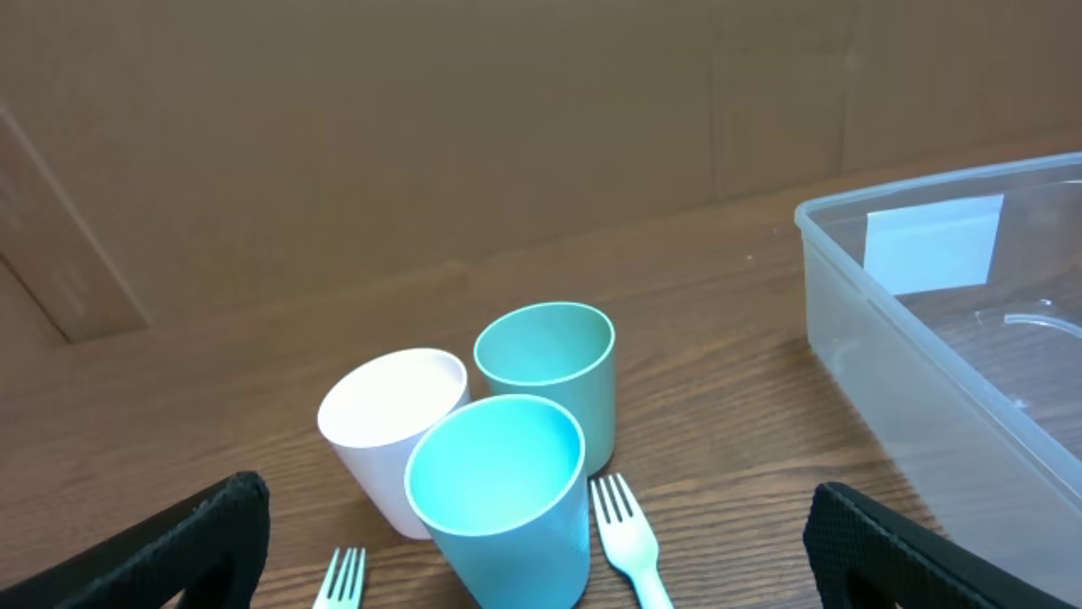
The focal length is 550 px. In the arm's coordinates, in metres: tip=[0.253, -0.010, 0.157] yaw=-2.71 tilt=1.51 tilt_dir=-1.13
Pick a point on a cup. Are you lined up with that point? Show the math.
Cup: at (389, 400)
Where the gripper would land if it went straight down: below the image
Error right in the image ≈ -0.103 m
Error up in the image ≈ 0.170 m
Image right, in the arm's axes = (cos(yaw), sin(yaw)) = (cos(-2.71), sin(-2.71)) = (-0.908, -0.418)
Image up, in the arm's axes = (-sin(yaw), cos(yaw)) = (0.418, -0.908)
Move = error right · image right + error up · image up = -0.103 · (-0.908, -0.418) + 0.170 · (0.418, -0.908) = (0.165, -0.111) m
Goal = tip + move = (0.253, -0.010) + (0.165, -0.111) = (0.418, -0.121) m
Distance to move = √(0.165² + (-0.111)²) = 0.199 m
Lined up (within 0.02 m)? 0.199 ≥ 0.02, so no
